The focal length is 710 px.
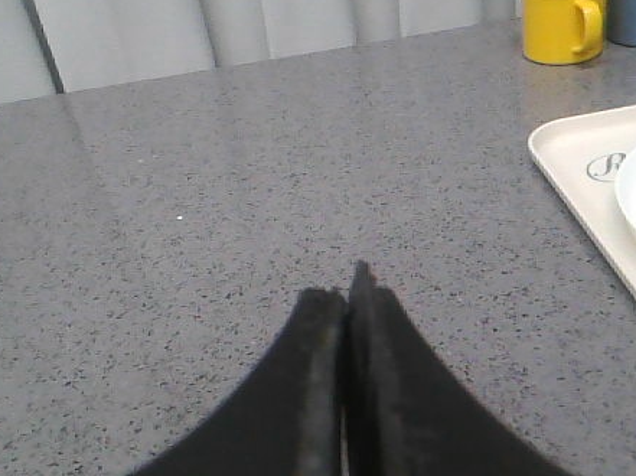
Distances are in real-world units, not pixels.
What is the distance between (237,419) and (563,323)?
28.8 cm

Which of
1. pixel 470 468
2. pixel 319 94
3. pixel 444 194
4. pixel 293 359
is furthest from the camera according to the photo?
pixel 319 94

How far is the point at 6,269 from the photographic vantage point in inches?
18.06

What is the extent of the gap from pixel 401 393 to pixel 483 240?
0.33m

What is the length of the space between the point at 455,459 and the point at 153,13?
667 mm

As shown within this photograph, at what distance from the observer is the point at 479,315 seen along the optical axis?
0.35m

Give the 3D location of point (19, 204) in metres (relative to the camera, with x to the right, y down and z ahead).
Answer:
(-0.217, -0.025, 0.529)

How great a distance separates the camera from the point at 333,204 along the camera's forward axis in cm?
46.0

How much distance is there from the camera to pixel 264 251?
1.404 feet

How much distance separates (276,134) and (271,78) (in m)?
0.13

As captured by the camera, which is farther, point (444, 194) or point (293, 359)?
point (444, 194)

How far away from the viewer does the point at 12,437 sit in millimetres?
339

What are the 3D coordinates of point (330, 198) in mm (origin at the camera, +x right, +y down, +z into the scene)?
(9, -26, 466)

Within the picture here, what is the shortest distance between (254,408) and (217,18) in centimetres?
66.3

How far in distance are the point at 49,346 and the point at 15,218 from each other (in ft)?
0.52

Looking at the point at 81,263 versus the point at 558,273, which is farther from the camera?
the point at 81,263

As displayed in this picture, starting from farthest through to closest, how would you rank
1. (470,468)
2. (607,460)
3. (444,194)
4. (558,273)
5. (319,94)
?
(319,94), (444,194), (558,273), (607,460), (470,468)

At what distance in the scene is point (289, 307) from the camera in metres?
0.38

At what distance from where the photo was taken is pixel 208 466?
71 millimetres

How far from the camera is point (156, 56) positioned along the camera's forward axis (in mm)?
696

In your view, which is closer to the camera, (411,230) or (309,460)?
(309,460)

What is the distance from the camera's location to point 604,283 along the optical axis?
1.173 ft

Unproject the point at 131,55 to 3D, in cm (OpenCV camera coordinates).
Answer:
(-18.3, -18.0, 69.4)
